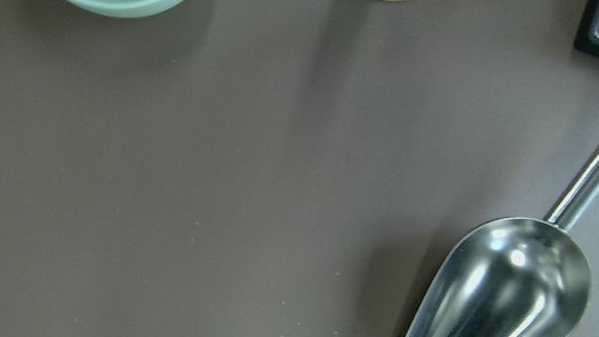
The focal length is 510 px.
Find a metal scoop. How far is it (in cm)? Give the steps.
Position in the image: (508, 294)
Edges: (499, 219), (584, 305)
Size in pixels = √((584 - 499)² + (305 - 219)²) = 121 px
True size ≈ 7.9 cm
Depth = focal length · true size / size in pixels = 510 · 7.9 / 121 = 33.3 cm
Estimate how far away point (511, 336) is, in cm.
34.4
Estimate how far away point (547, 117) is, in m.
0.371
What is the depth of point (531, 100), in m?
0.370
